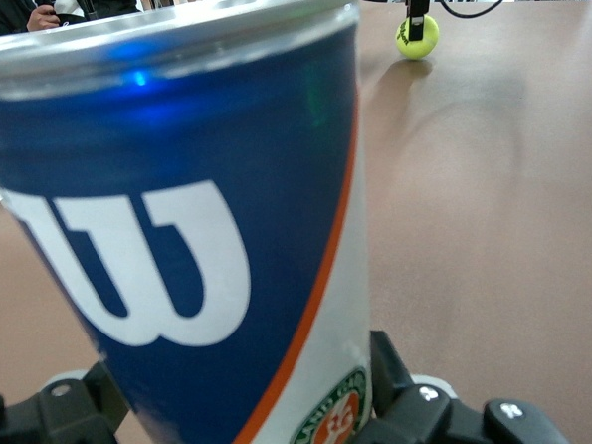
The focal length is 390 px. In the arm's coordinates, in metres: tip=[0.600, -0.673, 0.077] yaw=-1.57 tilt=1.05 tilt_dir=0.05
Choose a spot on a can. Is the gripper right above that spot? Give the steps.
Can: at (171, 149)
Going straight down, the gripper lands at: (278, 438)
Offset right in the picture ≈ 0.004 m
Offset up in the picture ≈ -0.039 m (as if seen from straight overhead; perspective puts the point's pixel above the landing spot)
Picture right, in the arm's axes = (cos(yaw), sin(yaw)) = (cos(-1.57), sin(-1.57)) = (0.001, -1.000)
Picture up, in the arm's axes = (-sin(yaw), cos(yaw)) = (1.000, 0.001)
Move = offset right · picture right + offset up · picture up = 0.004 · (0.001, -1.000) + (-0.039) · (1.000, 0.001) = (-0.039, -0.004) m
Target = tip + move = (0.600, -0.673) + (-0.039, -0.004) = (0.561, -0.677) m
Distance to move = √((-0.039)² + (-0.004)²) = 0.039 m
Lined up (within 0.02 m)? 0.039 ≥ 0.02, so no
